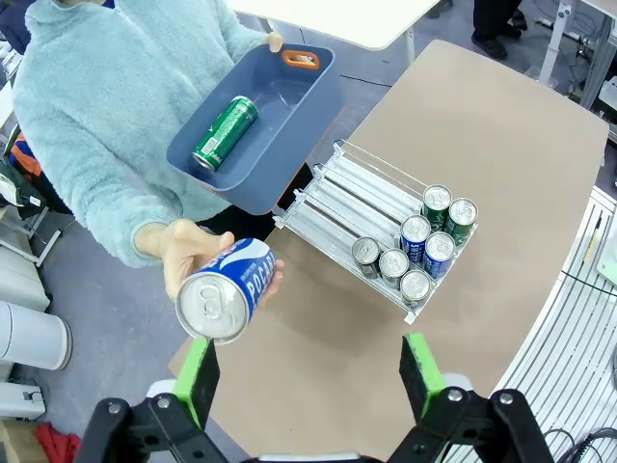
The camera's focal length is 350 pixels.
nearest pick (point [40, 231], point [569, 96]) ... point [569, 96]
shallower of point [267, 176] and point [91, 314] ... point [267, 176]
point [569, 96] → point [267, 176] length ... 2.17 metres
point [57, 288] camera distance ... 2.07 metres
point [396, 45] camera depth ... 2.12 metres
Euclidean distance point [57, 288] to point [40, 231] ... 0.70 metres
